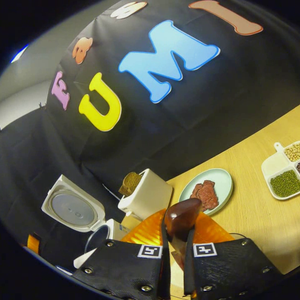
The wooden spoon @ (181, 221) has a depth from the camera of 8.7 centimeters.
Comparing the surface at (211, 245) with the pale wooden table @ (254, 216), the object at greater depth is the pale wooden table @ (254, 216).
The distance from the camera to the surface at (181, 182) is 61.0 centimeters.
